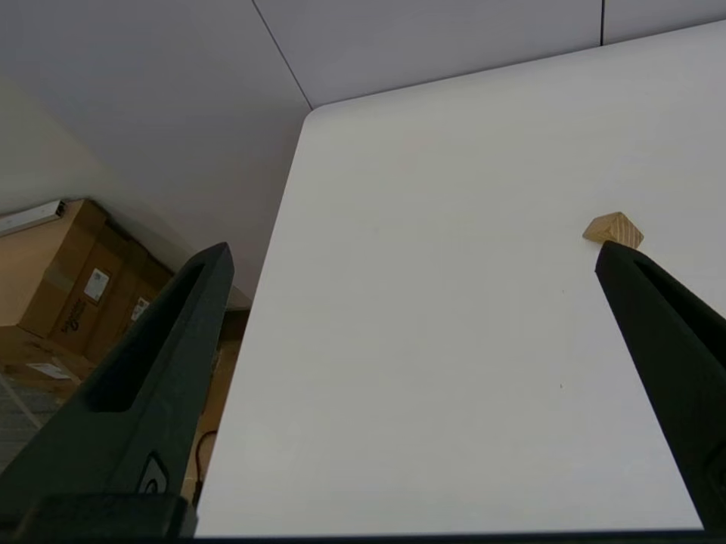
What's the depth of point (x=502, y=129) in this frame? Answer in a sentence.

From the viewpoint of this photo, point (x=502, y=129) is 22.1 inches away.

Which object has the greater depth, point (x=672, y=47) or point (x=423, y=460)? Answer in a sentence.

Between point (x=672, y=47) and point (x=423, y=460), the object deeper in the scene is point (x=672, y=47).

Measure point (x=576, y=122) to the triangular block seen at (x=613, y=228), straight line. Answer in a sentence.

The triangular block seen at (x=613, y=228) lies at a distance from point (x=576, y=122) of about 6.3 inches.

